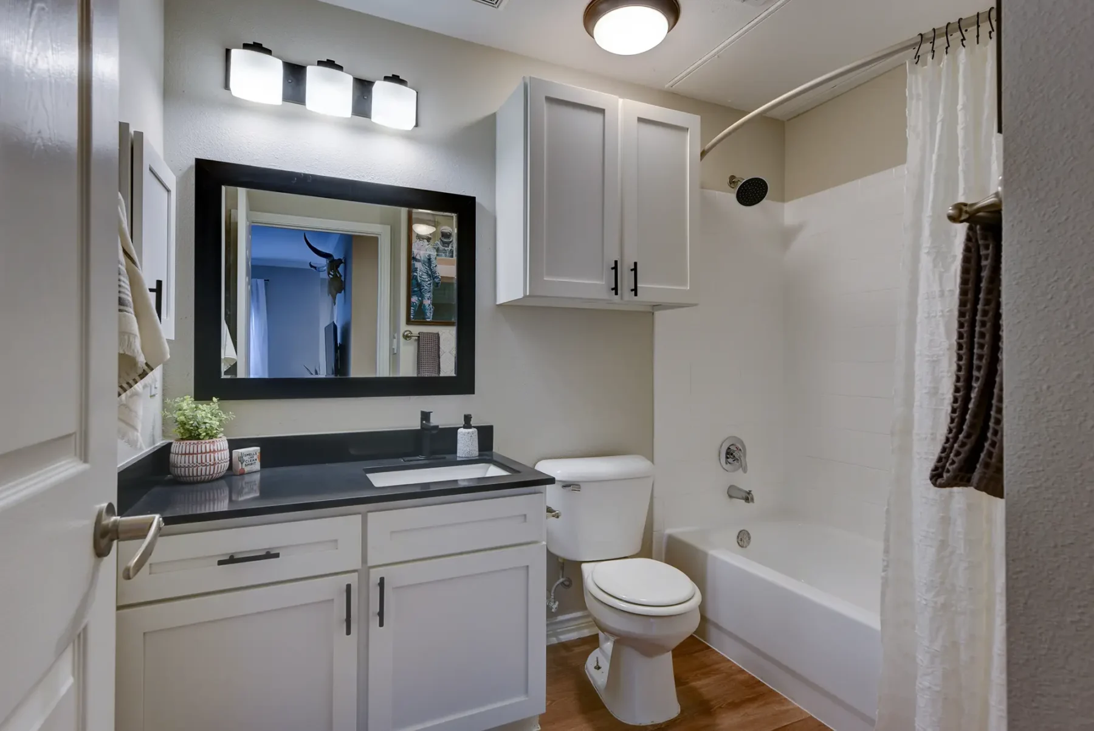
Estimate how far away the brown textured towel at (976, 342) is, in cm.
77.8
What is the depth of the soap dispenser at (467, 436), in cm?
202.0
